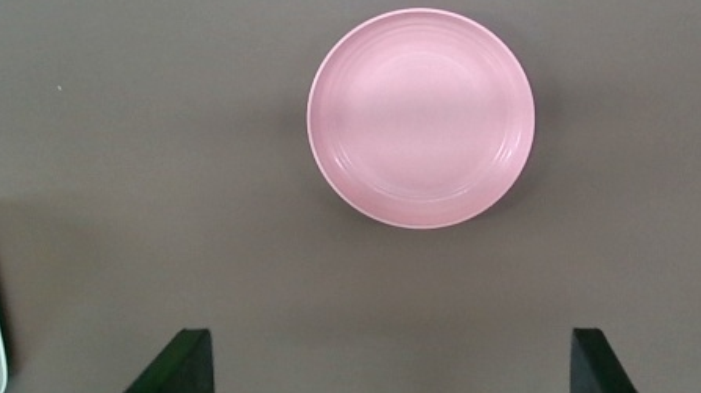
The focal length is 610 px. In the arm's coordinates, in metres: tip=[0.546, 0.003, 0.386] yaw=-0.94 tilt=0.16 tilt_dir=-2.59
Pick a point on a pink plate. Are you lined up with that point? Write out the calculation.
Pink plate: pixel (419, 118)
Spot straight below the gripper: (424, 75)
Offset right in the image ≈ -0.006 m
Offset up in the image ≈ -0.039 m
Image right, in the arm's axes = (cos(yaw), sin(yaw)) = (cos(-0.94), sin(-0.94)) = (0.590, -0.808)
Image up, in the arm's axes = (-sin(yaw), cos(yaw)) = (0.808, 0.590)
Move = offset right * image right + offset up * image up = -0.006 * (0.590, -0.808) + (-0.039) * (0.808, 0.590) = (-0.035, -0.018) m
Target = tip + move = (0.546, 0.003) + (-0.035, -0.018) = (0.511, -0.015) m
Distance to move = sqrt((-0.035)^2 + (-0.018)^2) = 0.039 m
Lined up (within 0.02 m)? 0.039 >= 0.02, so no
